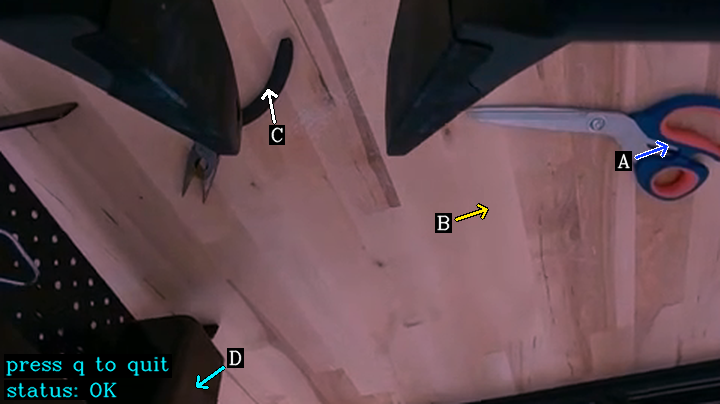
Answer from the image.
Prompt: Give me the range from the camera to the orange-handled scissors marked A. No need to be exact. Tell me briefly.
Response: 35cm.

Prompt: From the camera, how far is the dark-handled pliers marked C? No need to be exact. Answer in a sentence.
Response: The camera is 32cm from the dark-handled pliers marked C.

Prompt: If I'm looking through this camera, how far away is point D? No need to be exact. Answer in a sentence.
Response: It's about 39cm away.

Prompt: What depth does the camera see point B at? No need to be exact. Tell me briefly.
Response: Estimated at 39cm.

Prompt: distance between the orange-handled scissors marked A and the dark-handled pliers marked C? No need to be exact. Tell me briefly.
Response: 28cm or so.

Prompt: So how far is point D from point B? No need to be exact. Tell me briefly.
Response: Somewhere around 28cm.

